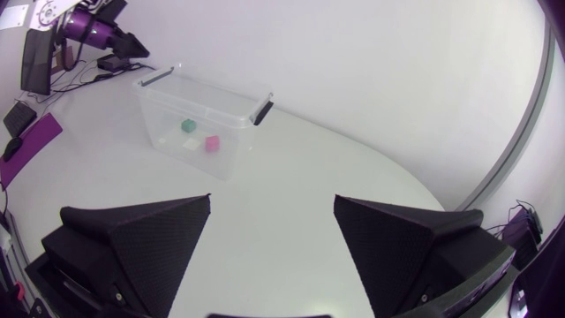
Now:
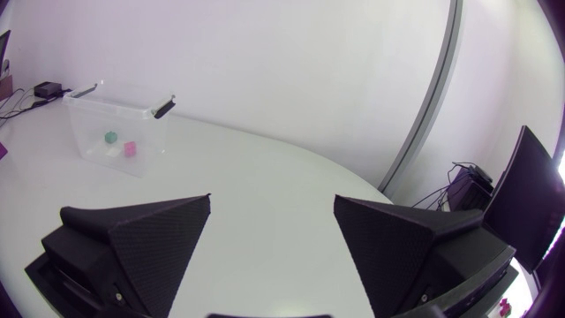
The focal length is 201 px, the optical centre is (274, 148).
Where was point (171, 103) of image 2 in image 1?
[269, 104]
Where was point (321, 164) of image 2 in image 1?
[406, 182]
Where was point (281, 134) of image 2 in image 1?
[371, 141]
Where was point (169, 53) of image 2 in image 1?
[258, 37]
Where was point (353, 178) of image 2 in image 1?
[432, 202]
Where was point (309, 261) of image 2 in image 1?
hidden
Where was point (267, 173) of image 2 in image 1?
[358, 188]
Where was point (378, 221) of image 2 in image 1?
on the gripper
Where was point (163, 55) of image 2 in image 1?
[251, 38]
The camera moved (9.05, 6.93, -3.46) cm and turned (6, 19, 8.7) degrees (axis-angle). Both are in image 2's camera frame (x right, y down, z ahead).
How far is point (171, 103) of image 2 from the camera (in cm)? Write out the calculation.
In image 1: (269, 104)
Lens distortion: too large to triangulate
Estimated depth ≈ 42.3 cm
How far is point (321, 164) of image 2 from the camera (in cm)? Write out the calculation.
In image 1: (406, 182)
Lens distortion: too large to triangulate
Estimated depth ≈ 72.7 cm
